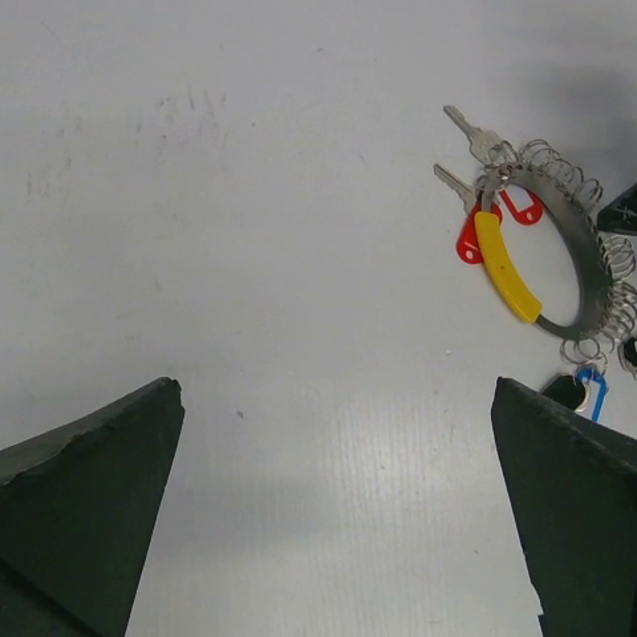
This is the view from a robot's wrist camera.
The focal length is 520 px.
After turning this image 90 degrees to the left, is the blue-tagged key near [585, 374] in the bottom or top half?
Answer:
top
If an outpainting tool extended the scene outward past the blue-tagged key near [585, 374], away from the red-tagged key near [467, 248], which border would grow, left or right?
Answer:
right
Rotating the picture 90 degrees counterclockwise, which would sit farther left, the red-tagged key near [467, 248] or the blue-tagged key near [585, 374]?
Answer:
the red-tagged key
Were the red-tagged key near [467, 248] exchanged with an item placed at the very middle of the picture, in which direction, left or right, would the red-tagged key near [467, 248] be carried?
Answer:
left
